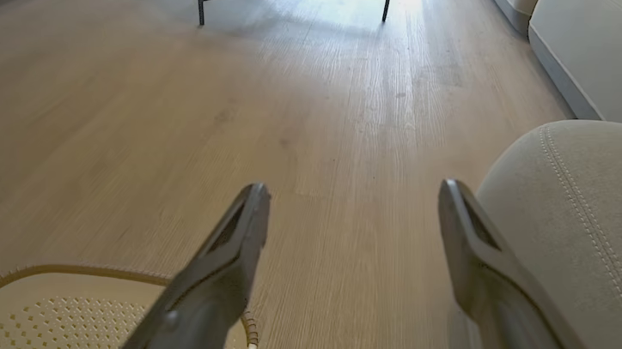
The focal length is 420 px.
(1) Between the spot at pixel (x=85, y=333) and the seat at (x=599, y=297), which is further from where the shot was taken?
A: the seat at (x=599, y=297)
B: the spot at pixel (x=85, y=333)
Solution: B
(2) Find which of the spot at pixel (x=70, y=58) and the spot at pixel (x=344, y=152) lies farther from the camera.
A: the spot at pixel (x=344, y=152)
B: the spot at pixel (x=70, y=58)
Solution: B
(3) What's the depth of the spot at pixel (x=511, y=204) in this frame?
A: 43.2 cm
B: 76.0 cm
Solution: A
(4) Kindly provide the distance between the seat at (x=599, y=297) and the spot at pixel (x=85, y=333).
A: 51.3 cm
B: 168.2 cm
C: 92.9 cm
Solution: A
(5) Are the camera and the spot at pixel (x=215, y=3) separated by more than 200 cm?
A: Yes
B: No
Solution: B
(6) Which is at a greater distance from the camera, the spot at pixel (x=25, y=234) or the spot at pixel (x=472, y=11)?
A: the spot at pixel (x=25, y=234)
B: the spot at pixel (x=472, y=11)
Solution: B
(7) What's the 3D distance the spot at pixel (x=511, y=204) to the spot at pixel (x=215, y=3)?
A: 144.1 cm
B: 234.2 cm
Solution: A
